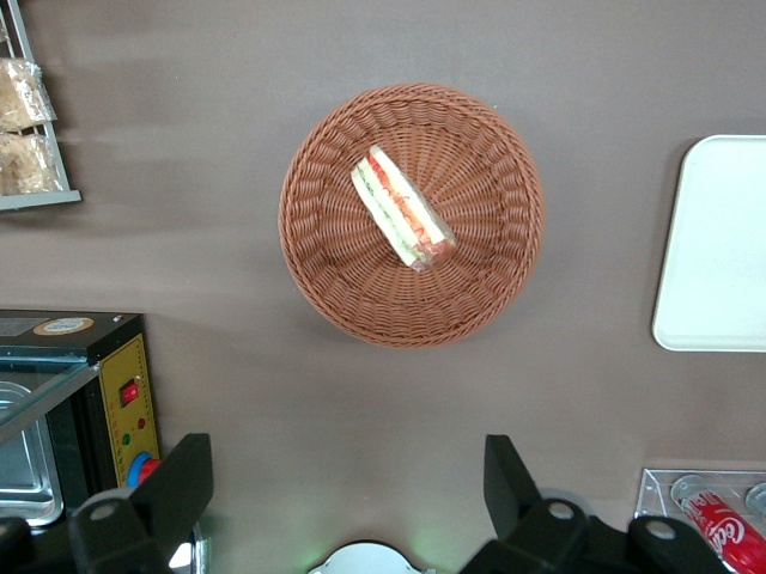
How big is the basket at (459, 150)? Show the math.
Real size ≈ 29.3 cm
Opposite edges: (279, 215), (542, 215)
Size in the image = 542 - 279 = 263 px
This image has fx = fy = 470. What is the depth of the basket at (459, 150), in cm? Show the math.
Depth = focal length × real size / size in the image = 470 × 29.3 / 263 = 52.4 cm
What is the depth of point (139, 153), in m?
0.559
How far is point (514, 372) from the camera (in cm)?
62.6
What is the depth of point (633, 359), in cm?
61.7
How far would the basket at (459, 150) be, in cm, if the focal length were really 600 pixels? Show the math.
Depth = focal length × real size / size in the image = 600 × 29.3 / 263 = 66.8 cm
